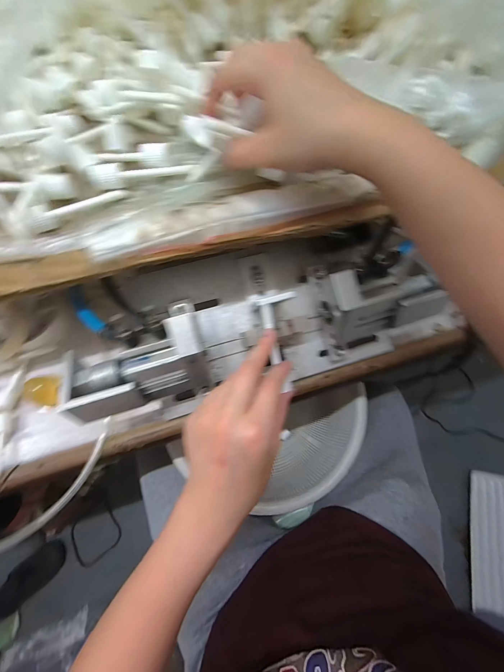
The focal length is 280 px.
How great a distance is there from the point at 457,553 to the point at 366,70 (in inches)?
52.41

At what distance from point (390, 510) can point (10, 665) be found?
692 millimetres

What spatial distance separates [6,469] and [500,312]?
45.6 cm

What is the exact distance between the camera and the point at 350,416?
0.511 metres

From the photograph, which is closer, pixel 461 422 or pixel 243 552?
pixel 243 552

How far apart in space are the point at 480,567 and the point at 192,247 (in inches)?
54.72

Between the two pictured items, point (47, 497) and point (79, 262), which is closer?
point (79, 262)

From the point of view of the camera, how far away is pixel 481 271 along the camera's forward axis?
0.173 meters

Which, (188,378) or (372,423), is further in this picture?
(372,423)

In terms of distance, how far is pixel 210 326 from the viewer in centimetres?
30.9

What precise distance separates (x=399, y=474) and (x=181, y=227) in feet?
1.531

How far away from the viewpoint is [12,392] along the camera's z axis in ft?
1.022

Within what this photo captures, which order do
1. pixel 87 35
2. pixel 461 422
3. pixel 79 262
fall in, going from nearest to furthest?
1. pixel 79 262
2. pixel 87 35
3. pixel 461 422

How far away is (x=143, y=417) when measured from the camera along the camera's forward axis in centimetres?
31.6

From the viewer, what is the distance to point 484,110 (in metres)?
0.240

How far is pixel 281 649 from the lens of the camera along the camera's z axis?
253 mm

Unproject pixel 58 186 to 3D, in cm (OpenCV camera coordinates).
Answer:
(-16.0, -12.4, 22.8)

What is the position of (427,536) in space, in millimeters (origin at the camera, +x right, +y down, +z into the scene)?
(247, 281, 387)

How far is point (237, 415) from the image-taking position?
0.631 ft

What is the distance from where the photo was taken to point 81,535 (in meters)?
0.877

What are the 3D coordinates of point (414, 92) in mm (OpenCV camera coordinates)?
(146, -220, 248)

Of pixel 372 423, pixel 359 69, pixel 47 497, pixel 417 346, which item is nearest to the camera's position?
pixel 359 69

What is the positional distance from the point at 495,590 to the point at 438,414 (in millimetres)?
578
